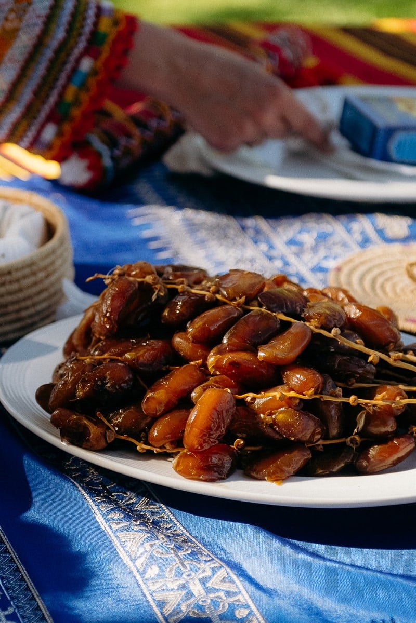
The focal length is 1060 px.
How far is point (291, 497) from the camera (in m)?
0.54
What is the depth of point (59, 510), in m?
0.57
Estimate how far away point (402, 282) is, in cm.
69.9
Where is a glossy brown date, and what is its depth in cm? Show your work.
Location: (243, 368)
Edge pixels: (208, 359), (275, 377)
Size in pixels = sqrt((275 - 208)^2 + (377 - 359)^2) = 69 px
Actual size: about 3.7 cm
Depth = focal length * actual size / size in pixels = 1060 * 3.7 / 69 = 56.8 cm
